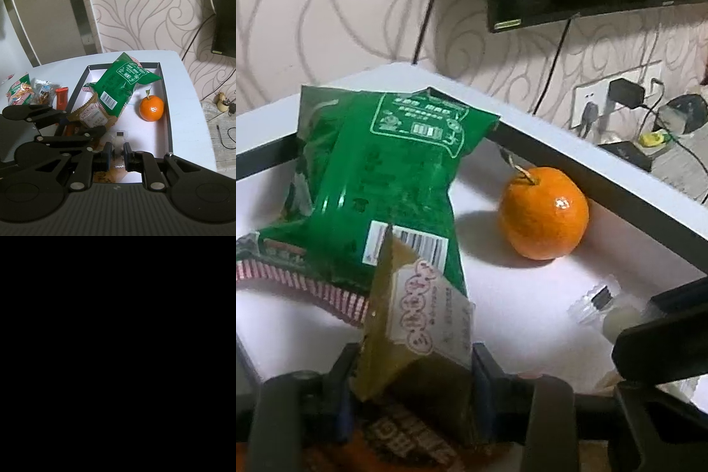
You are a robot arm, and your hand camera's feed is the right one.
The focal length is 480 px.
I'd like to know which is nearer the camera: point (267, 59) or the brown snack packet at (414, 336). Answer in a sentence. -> The brown snack packet at (414, 336) sits closer.
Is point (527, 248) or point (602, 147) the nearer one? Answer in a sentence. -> The nearer one is point (527, 248).
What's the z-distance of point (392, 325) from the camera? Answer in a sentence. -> It's 13.0 cm away.
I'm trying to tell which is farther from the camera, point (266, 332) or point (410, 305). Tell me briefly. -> Farther: point (266, 332)
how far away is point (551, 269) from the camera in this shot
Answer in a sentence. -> Its depth is about 21.5 cm.
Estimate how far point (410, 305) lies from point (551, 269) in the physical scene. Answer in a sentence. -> It comes to 9.7 cm.
